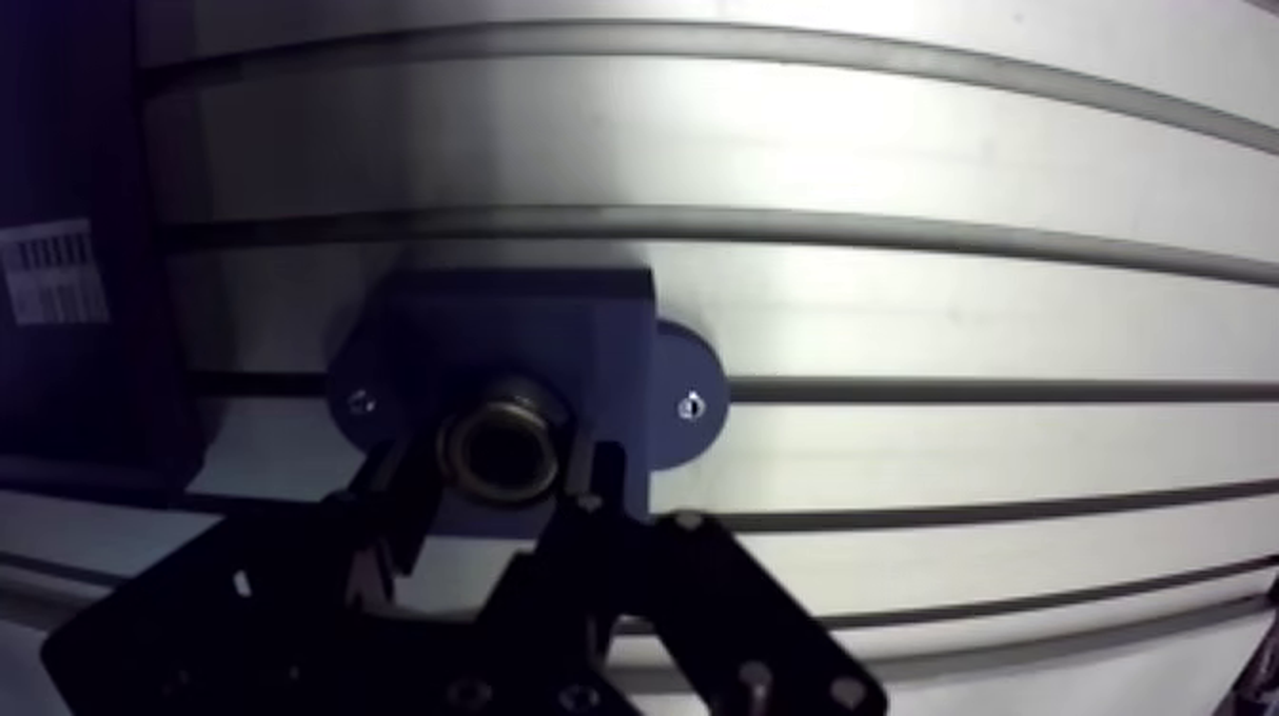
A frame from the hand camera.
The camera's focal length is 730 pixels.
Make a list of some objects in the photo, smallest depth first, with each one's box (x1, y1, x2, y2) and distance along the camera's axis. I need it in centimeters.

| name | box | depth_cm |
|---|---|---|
| metal cylindrical connector | [438, 381, 561, 507] | 18.0 |
| blue mounting block | [327, 268, 729, 537] | 18.4 |

